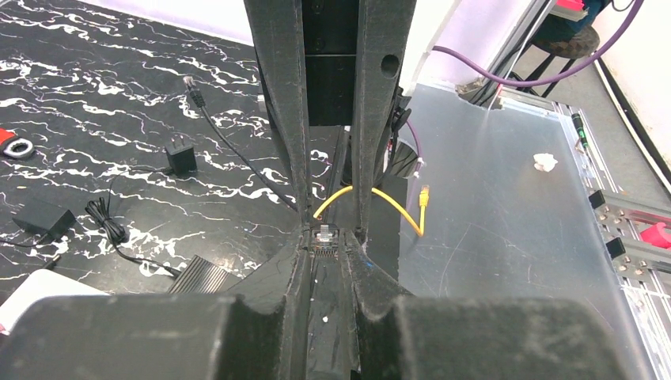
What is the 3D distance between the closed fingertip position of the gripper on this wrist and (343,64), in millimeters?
86

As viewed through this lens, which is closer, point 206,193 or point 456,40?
point 206,193

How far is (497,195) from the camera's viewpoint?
629 mm

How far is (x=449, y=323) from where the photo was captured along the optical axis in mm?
32

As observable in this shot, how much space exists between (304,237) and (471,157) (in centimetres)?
63.1

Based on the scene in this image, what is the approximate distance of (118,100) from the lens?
0.58m

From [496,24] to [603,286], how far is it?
1.732ft

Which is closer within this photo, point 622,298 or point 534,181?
point 622,298

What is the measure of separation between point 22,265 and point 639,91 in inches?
133.88

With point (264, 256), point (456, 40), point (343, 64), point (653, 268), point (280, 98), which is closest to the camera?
point (280, 98)

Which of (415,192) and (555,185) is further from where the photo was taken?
(555,185)

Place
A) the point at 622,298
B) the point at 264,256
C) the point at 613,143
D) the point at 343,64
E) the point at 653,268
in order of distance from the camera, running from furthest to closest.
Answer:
the point at 613,143 > the point at 653,268 > the point at 622,298 > the point at 264,256 > the point at 343,64

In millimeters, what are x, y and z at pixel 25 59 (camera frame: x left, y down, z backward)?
(537, -236, -598)

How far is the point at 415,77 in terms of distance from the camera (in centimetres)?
48.6

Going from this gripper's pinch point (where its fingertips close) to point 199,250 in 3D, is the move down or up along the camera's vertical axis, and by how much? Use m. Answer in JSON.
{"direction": "down", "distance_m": 0.059}

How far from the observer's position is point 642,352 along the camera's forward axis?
502 mm

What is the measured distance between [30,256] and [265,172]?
318 mm

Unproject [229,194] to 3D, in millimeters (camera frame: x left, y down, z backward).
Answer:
(151, 2, -520)

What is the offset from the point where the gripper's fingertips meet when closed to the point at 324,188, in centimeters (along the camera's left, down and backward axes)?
(0.6, -2.6, -41.4)

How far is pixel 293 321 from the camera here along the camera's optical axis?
0.07 metres

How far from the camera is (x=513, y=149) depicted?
0.72 metres

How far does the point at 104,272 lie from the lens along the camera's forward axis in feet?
1.37

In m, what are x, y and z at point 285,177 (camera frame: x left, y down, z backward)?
(0.072, -0.025, -0.559)

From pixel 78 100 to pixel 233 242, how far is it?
377mm

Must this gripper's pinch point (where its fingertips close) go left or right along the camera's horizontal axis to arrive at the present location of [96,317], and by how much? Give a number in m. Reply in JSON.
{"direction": "left", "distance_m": 0.020}

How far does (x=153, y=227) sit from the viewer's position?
46.5 cm

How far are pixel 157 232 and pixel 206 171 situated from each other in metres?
0.12
